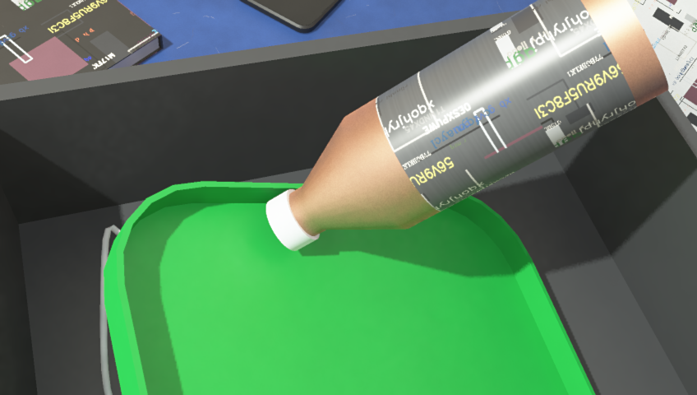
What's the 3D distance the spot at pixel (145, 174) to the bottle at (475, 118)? About 0.237 m
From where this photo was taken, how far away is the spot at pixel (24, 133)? About 0.417 m
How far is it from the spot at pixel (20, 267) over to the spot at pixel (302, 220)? About 0.192 m
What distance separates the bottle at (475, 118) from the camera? About 0.335 m
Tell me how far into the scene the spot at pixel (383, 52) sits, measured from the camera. About 0.455 m
